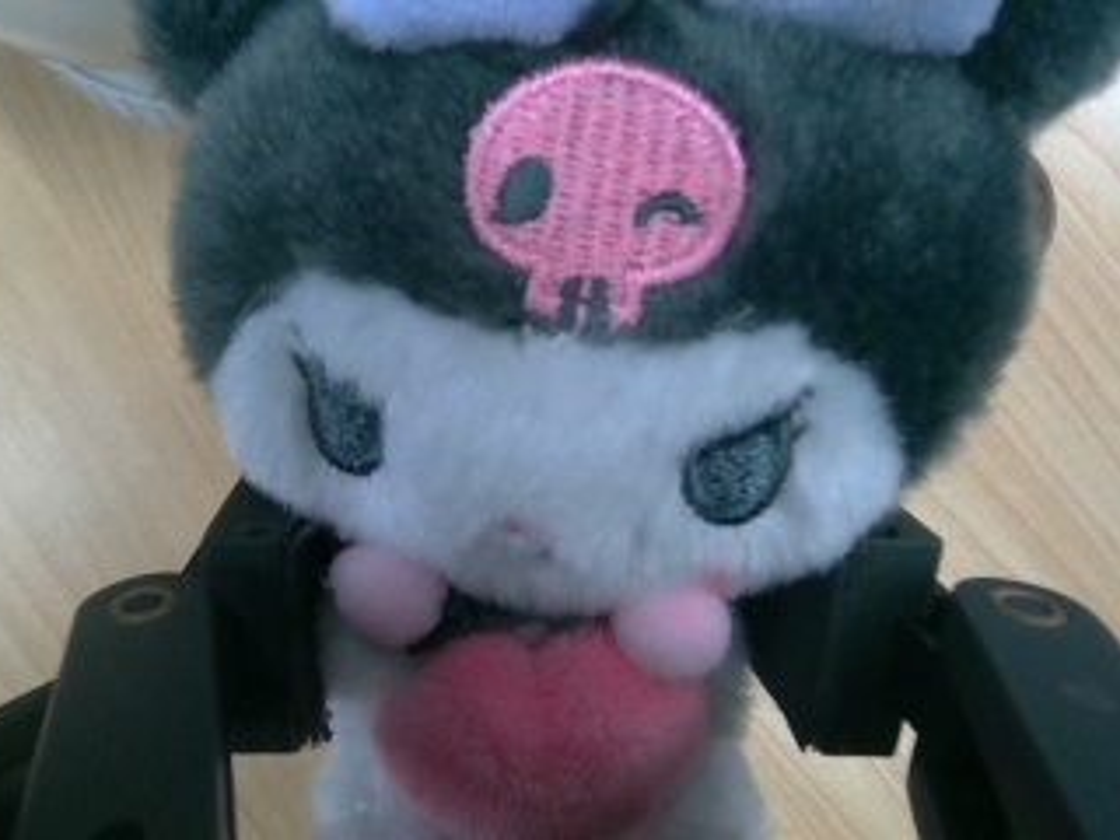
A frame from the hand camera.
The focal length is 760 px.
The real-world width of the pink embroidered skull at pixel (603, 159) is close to 19mm.
